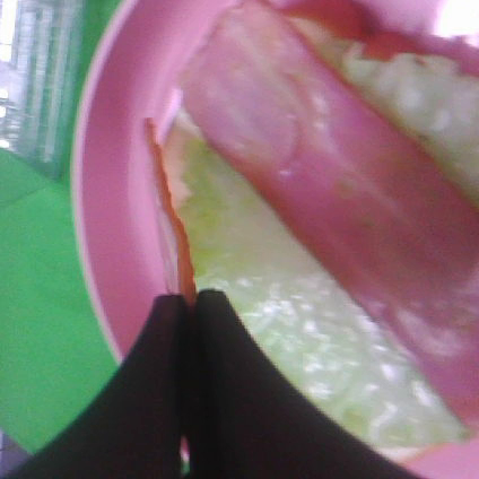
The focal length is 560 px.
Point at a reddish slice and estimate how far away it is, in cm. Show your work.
Pixel: (357, 191)
Edges: (323, 262), (433, 163)
Size in pixels = sqrt((433 - 323)**2 + (262 - 163)**2) = 148 px
True size ~ 3.9 cm
Depth = focal length * true size / size in pixels = 560 * 3.9 / 148 = 14.8 cm
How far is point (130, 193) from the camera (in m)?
0.22
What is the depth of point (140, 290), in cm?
22.7
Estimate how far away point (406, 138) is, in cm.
13.2
